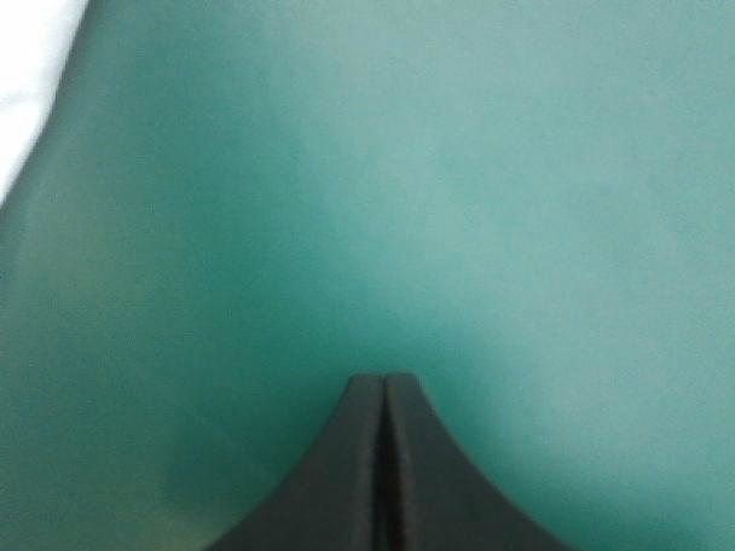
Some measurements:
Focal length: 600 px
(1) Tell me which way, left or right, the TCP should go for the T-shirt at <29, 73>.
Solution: Left, as far as I can tell.
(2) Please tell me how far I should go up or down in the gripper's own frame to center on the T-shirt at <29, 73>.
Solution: It's 2.5 inches up.
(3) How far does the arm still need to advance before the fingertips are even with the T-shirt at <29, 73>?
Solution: 2.0 inches.
